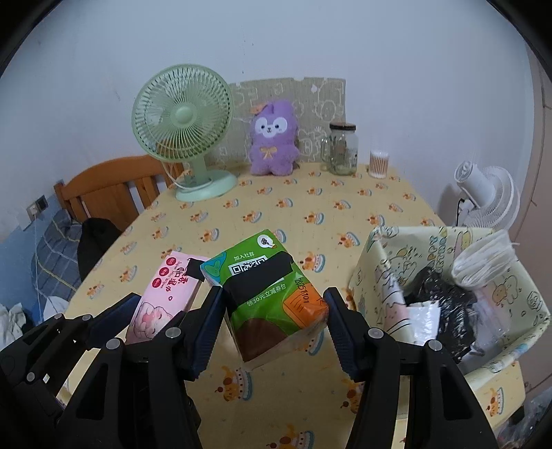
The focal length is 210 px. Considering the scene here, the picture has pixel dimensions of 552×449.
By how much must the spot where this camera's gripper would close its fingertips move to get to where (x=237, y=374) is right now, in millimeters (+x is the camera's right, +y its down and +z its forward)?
(-37, 97, 45)

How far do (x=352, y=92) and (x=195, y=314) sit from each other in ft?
2.227

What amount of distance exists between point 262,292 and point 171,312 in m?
0.065

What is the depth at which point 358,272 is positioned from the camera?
0.208m

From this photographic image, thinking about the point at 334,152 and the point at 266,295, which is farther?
the point at 334,152

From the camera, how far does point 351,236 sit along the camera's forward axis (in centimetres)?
33.3

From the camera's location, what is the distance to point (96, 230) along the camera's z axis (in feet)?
2.073

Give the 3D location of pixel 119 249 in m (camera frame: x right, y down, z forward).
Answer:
(-0.317, 0.024, 0.352)

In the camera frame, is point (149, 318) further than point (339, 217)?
No

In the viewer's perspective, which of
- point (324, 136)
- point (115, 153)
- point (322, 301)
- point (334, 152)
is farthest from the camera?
point (115, 153)

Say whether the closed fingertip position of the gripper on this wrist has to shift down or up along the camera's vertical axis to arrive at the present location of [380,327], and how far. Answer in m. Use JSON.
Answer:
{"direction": "down", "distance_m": 0.029}

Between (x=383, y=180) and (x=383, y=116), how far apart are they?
22.9 cm

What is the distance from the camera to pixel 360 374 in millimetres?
61

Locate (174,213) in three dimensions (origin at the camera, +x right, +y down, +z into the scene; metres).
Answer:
(-0.229, -0.055, 0.447)

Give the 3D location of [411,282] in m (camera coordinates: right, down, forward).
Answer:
(0.154, 0.050, 0.201)

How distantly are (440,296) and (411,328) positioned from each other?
0.082 m

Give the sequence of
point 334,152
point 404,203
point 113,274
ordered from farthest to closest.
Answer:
point 334,152, point 404,203, point 113,274

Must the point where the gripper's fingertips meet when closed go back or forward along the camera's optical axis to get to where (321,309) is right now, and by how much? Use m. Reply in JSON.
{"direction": "back", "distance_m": 0.031}

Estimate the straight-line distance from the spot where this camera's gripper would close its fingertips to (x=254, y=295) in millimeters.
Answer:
27

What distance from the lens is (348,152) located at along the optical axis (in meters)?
0.504

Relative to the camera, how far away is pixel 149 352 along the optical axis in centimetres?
6.0

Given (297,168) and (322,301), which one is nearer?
(322,301)

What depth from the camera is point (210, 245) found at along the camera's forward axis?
1.128 ft

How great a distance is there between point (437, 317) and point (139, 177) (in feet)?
3.000

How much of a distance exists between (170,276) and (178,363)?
0.089m

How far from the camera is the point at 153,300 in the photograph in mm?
127

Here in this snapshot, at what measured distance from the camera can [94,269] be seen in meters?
0.307
